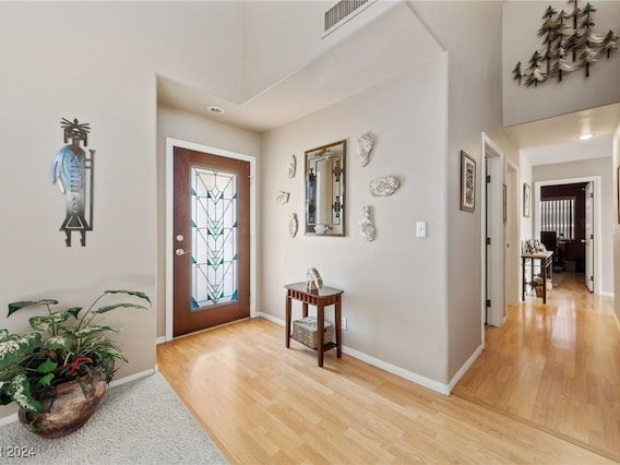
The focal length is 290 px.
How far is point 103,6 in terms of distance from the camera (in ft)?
7.11

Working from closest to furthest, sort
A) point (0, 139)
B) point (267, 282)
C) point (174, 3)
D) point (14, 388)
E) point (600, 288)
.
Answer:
point (14, 388) → point (0, 139) → point (174, 3) → point (267, 282) → point (600, 288)

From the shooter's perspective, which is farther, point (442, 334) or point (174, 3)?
point (174, 3)

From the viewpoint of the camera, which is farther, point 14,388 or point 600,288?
point 600,288

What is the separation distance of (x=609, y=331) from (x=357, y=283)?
3.12 metres

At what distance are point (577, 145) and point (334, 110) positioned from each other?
13.3ft

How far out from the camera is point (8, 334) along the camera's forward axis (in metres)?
1.75

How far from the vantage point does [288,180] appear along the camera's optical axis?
347 centimetres

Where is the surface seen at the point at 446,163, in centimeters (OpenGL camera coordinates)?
(101, 51, -208)

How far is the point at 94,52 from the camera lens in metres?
2.14

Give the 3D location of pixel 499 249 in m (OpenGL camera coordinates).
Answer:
(2.34, -0.21, -3.47)

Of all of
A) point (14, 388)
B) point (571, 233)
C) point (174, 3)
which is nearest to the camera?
point (14, 388)

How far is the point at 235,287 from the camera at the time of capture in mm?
3681

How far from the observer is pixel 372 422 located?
1.79 m

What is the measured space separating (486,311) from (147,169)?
400 centimetres

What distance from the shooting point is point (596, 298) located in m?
4.63

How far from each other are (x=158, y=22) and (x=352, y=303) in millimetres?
2903

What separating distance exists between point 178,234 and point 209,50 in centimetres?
182

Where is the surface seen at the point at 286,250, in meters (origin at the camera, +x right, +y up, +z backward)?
(-0.28, -0.22, -3.52)

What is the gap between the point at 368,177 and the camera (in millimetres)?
2595

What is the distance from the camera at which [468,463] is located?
1468 mm

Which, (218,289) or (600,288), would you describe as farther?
(600,288)

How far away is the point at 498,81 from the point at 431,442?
3.65 metres
